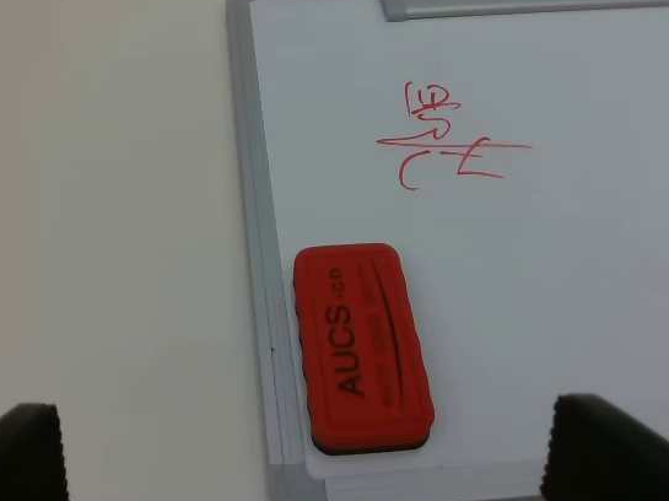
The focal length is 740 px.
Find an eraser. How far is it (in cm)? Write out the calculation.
Position in the image: (360, 350)
Edge pixels: (302, 355), (419, 341)
Span in pixels = sqrt((419 - 302)^2 + (355 - 341)^2) = 118 px
Actual span: about 5.9 cm
Distance from the camera = focal length * actual span / span in pixels = 740 * 5.9 / 118 = 37.0 cm
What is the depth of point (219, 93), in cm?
51.6
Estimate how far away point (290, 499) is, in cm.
34.4
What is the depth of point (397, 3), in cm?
57.0
